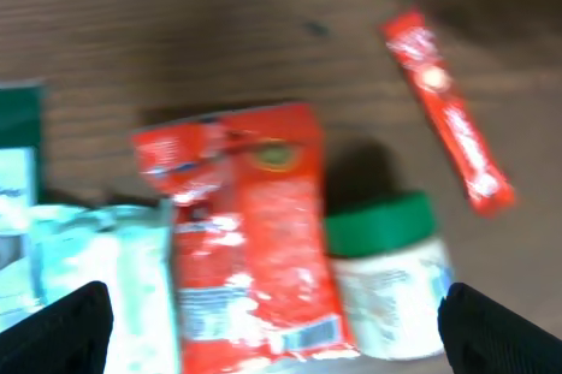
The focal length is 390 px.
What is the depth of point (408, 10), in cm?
28.9
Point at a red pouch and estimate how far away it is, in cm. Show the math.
Pixel: (247, 244)
Edge pixels: (170, 257), (322, 226)
Size in the image = sqrt((322 - 170)^2 + (257 - 226)^2) = 155 px
Physical size: about 9.2 cm
Distance from the camera = focal length * physical size / size in the image = 390 * 9.2 / 155 = 23.1 cm
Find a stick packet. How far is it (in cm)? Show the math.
Pixel: (448, 112)
Edge pixels: (398, 17), (498, 210)
Size in the image = sqrt((498 - 398)^2 + (210 - 17)^2) = 217 px
Physical size: about 15.9 cm
Distance from the camera = focal length * physical size / size in the image = 390 * 15.9 / 217 = 28.6 cm
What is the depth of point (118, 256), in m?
0.223
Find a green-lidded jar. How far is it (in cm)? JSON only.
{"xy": [384, 274], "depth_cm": 20.6}
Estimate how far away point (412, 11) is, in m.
0.283
